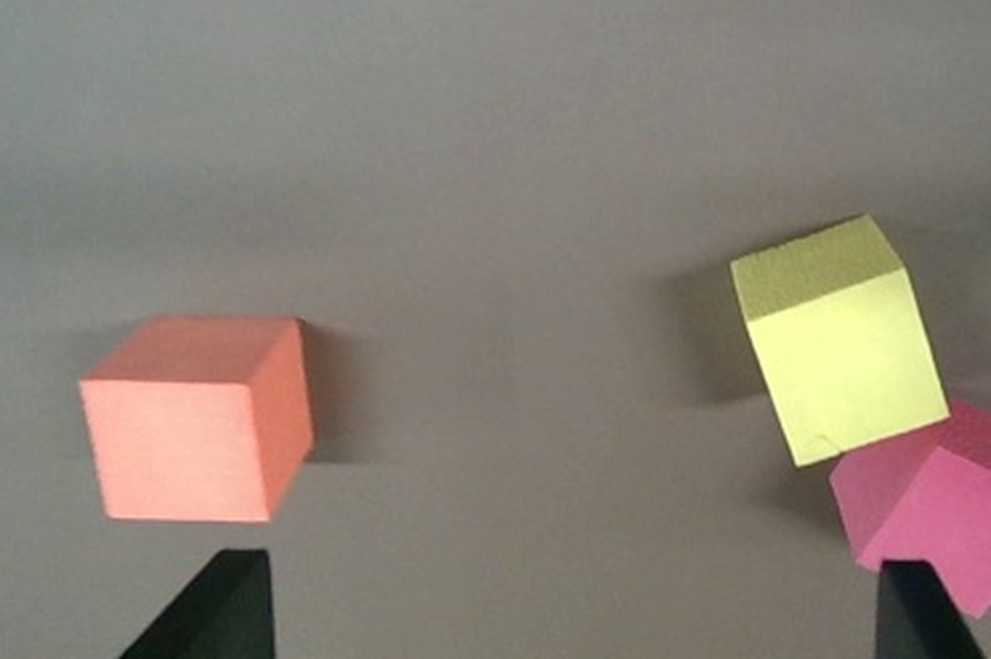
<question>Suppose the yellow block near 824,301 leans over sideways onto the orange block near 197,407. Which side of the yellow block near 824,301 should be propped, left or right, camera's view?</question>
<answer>left</answer>
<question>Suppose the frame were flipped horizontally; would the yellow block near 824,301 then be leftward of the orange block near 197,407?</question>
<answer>yes</answer>
